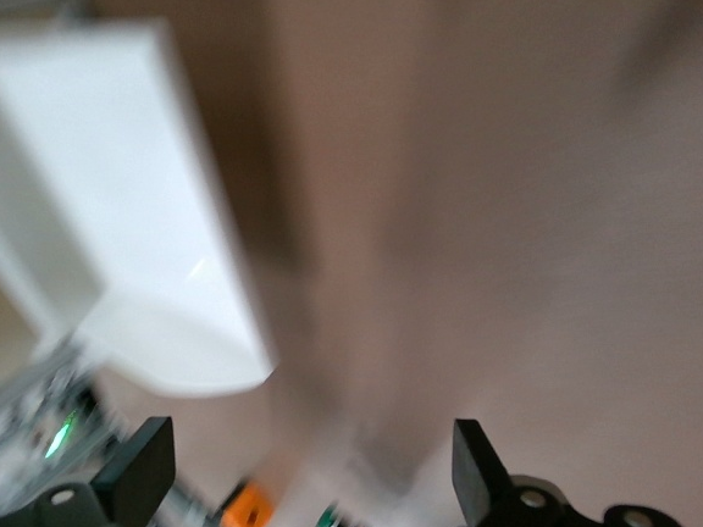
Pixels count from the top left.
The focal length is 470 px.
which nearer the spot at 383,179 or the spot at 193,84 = spot at 383,179
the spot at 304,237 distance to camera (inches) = 15
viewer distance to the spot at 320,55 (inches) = 11
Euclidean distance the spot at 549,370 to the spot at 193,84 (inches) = 13
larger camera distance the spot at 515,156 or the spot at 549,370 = spot at 549,370
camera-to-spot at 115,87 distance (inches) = 11
